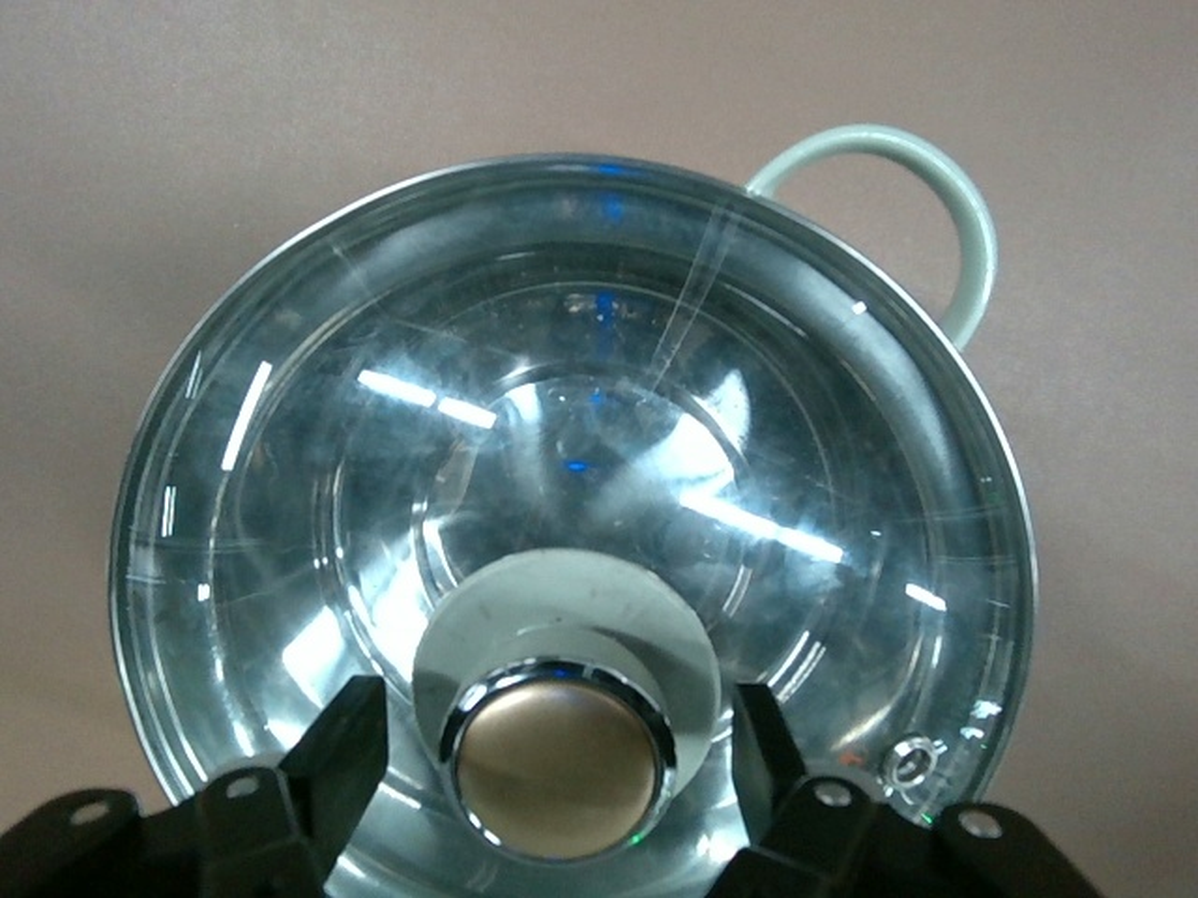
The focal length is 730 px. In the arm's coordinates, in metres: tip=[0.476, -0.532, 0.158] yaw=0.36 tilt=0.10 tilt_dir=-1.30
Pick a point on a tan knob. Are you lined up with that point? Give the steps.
Tan knob: at (558, 754)
Where the gripper would land: (559, 731)
Error right in the picture: about 0.003 m
Error up in the picture: about 0.016 m (measured parallel to the ground, though from here the point appears below the landing spot)
Picture right, in the arm's axes = (cos(yaw), sin(yaw)) = (cos(0.36), sin(0.36)) = (0.936, 0.352)
Picture up, in the arm's axes = (-sin(yaw), cos(yaw)) = (-0.352, 0.936)
Move = error right * picture right + error up * picture up = 0.003 * (0.936, 0.352) + 0.016 * (-0.352, 0.936) = (-0.003, 0.016) m
Target = tip + move = (0.476, -0.532) + (-0.003, 0.016) = (0.473, -0.516) m
Distance to move = sqrt((-0.003)^2 + 0.016^2) = 0.016 m
Lined up (within 0.02 m)? 0.016 < 0.02, so yes
